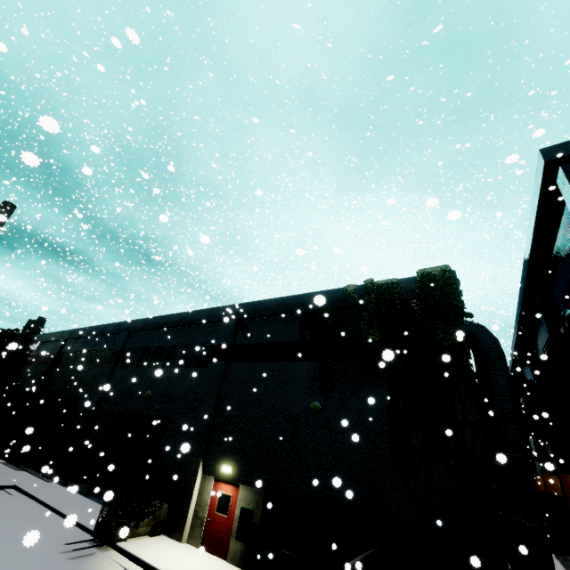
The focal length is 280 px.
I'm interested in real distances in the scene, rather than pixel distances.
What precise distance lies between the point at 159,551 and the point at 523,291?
2396 centimetres

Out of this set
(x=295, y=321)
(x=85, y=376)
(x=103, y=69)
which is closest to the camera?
(x=103, y=69)

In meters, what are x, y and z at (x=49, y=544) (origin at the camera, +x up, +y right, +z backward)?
(-9.51, -8.63, -10.44)

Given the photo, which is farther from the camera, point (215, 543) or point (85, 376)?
point (85, 376)

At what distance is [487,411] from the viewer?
9711 millimetres

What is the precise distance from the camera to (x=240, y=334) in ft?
52.0

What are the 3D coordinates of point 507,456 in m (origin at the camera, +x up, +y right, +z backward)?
(-5.31, 6.88, -8.82)

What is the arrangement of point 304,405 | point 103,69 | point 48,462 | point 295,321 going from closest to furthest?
1. point 103,69
2. point 304,405
3. point 295,321
4. point 48,462

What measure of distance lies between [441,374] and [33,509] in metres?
19.1

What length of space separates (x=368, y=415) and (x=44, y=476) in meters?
22.5

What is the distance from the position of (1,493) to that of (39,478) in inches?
171

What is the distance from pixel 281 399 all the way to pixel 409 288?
727cm

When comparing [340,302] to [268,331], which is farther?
[268,331]

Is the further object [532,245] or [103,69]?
[532,245]

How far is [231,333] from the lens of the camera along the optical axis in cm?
1598

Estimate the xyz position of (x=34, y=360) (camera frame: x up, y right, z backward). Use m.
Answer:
(-7.56, -25.19, -28.64)

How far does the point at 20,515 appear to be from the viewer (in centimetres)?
1269

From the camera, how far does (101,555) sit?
1015 cm

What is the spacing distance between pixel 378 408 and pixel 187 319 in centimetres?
1312

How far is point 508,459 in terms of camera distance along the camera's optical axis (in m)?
8.78

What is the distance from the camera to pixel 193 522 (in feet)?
39.4

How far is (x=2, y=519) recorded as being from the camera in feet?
39.1

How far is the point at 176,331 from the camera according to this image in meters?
19.1
